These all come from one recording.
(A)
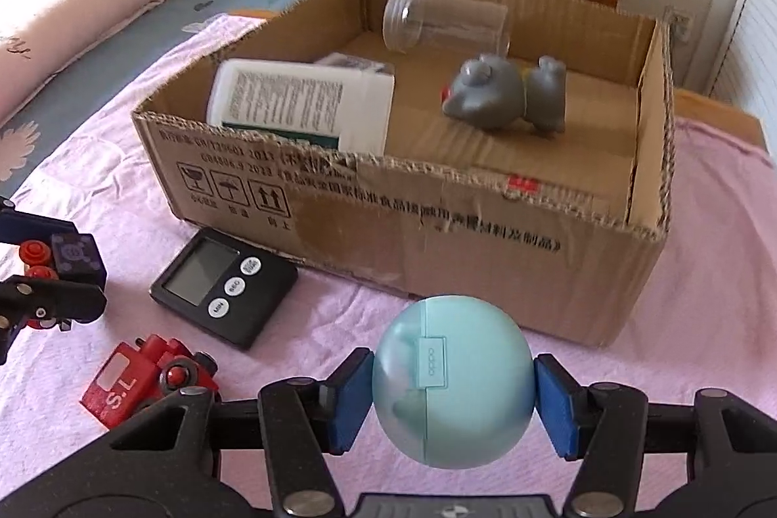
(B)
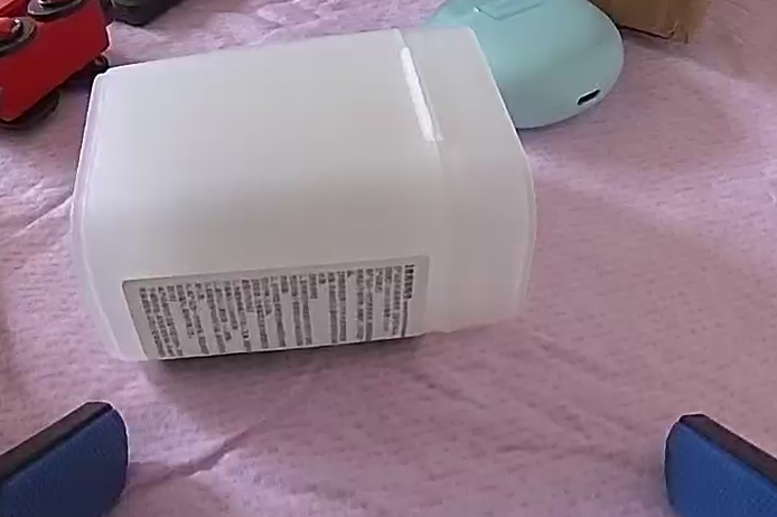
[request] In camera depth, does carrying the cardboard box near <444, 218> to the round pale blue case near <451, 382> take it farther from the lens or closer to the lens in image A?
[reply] closer
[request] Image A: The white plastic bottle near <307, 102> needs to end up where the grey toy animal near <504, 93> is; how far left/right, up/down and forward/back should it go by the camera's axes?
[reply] 9.2cm to the right, 2.2cm up, 6.1cm forward
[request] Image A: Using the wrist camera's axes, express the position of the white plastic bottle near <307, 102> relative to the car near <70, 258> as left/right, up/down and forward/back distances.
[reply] 12.9cm to the right, 6.8cm up, 1.0cm forward
